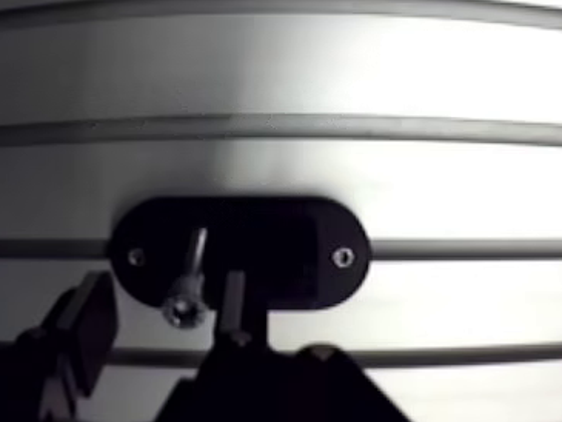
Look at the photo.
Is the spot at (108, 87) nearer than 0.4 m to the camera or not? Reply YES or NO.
YES
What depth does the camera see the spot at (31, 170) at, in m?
The spot at (31, 170) sits 0.234 m from the camera.
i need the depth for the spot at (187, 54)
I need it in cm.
From the viewpoint of this photo, the spot at (187, 54) is 22.4 cm away.
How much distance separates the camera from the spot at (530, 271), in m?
From where the picture was taken, the spot at (530, 271) is about 0.242 m away.
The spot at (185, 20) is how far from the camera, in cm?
Looking through the camera, the spot at (185, 20) is about 22.1 cm away.
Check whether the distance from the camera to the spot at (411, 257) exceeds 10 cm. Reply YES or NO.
YES
